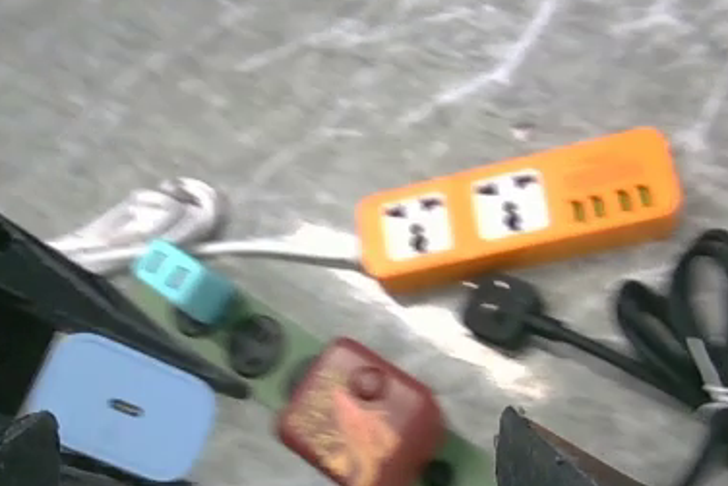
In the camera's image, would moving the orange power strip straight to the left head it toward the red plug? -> yes
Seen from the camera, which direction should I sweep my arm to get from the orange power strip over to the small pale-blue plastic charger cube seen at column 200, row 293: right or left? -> left
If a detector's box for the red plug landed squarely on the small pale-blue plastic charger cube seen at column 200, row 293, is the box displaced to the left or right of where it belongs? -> left
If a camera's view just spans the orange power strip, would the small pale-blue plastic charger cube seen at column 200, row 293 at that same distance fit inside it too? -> yes
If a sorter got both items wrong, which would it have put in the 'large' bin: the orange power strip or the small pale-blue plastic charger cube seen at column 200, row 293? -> the small pale-blue plastic charger cube
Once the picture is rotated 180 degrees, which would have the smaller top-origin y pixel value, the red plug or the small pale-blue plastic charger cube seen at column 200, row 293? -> the red plug
